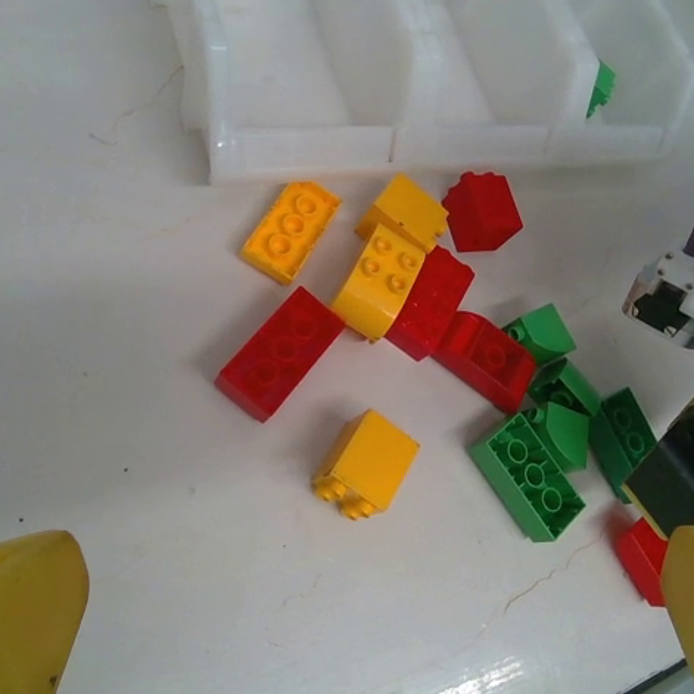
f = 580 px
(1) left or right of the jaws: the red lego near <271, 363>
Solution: Left.
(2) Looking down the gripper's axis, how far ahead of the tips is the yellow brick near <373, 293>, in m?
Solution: 0.206 meters.
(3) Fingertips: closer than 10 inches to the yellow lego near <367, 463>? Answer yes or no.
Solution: Yes.
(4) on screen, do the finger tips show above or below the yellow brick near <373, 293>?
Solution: Below.
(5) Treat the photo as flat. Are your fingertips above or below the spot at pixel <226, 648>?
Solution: Above.
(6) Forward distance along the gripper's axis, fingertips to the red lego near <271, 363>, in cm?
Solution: 17.6 centimeters.
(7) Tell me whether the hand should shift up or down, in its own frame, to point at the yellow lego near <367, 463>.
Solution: Down.
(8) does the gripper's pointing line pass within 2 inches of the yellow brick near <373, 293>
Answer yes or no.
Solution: Yes.
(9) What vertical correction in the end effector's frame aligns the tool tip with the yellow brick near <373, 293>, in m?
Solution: 0.032 meters down.
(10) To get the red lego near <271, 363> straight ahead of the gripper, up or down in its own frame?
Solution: Down.
